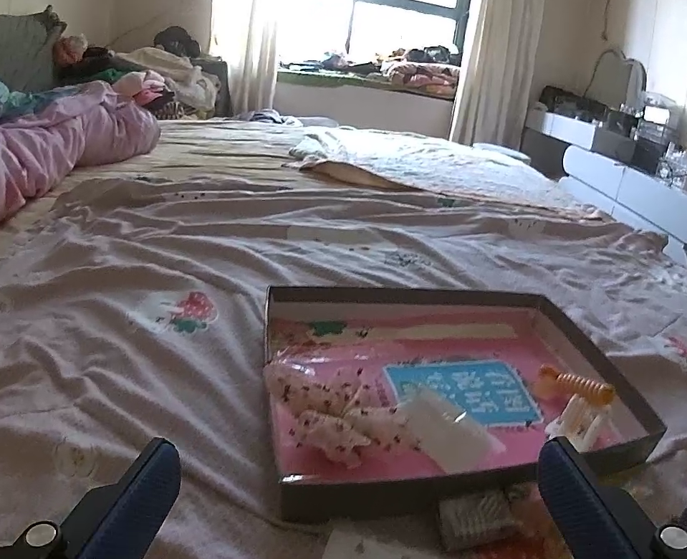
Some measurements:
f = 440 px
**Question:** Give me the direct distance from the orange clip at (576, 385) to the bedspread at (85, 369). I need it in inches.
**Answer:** 16.2

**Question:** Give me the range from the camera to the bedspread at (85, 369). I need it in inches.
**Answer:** 12.5

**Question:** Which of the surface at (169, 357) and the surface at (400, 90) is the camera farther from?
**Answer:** surface at (400, 90)

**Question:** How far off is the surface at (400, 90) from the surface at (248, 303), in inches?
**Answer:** 107.7

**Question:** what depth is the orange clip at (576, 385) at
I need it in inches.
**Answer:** 12.9

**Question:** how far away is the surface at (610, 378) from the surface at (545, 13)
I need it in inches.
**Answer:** 123.8

